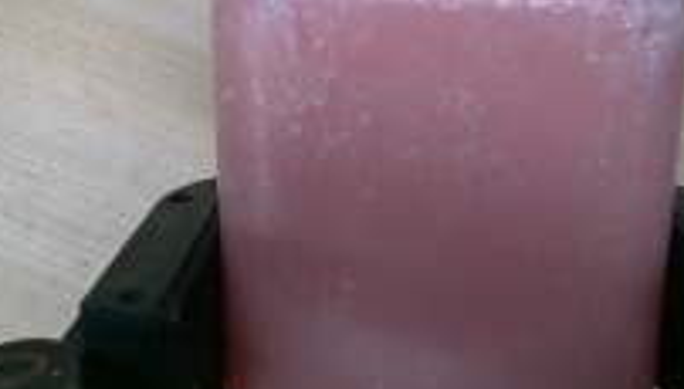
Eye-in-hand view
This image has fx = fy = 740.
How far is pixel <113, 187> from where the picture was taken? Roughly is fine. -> about 15 cm
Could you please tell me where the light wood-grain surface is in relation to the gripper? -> The wood-grain surface is behind the black gripper.
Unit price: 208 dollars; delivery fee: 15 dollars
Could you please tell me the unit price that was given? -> 208 dollars
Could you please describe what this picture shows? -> A pinkish, slightly translucent block-like object with whitish specks is seen close up between black gripper parts, with a light wood-grain surface behind it.
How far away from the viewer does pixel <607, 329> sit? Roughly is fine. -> about 8 cm
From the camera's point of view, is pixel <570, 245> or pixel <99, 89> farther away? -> pixel <99, 89>
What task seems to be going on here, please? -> Gripping or picking up an object
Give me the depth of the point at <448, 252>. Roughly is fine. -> about 8 cm
